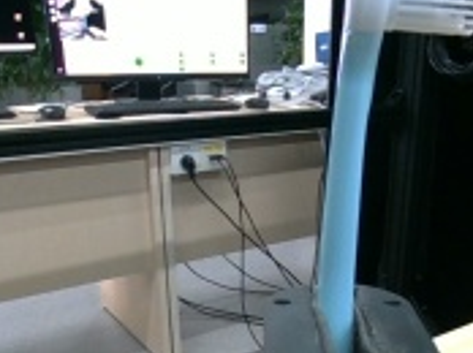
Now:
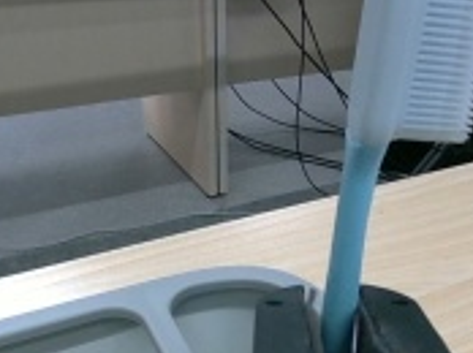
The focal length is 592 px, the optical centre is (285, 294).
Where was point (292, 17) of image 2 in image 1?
[229, 204]
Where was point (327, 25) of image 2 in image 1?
[262, 208]
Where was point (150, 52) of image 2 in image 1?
[105, 243]
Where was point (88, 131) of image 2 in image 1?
[46, 308]
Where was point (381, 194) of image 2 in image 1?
out of view
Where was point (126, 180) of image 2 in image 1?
out of view
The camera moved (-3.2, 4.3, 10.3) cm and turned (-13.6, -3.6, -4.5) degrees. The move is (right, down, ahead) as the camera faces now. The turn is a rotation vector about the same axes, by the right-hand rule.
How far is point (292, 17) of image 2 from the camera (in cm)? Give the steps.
In image 1: (229, 204)
Lens distortion: small
With the camera's turn undone = (229, 204) rotated by (13.6, 3.6, 4.5) degrees = (277, 50)
Disparity in y = 50 - 17 = 33 px
Pixels from centre = 50 - 294 = -244 px
Depth = (focal length * move down - pixels from centre * move ahead) / disparity = (592 * 4.3 - (-244) * 10.3) / 33 = (2545.6 - (-2513.2)) / 33 = 5058.8 / 33 = 153.3 cm
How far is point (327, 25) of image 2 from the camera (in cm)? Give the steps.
In image 1: (262, 208)
Lens distortion: small
With the camera's turn undone = (262, 208) rotated by (13.6, 3.6, 4.5) degrees = (312, 56)
Disparity in y = 56 - 25 = 31 px
Pixels from centre = 56 - 294 = -238 px
Depth = (focal length * move down - pixels from centre * move ahead) / disparity = (592 * 4.3 - (-238) * 10.3) / 31 = (2545.6 - (-2451.4)) / 31 = 4997 / 31 = 161.2 cm
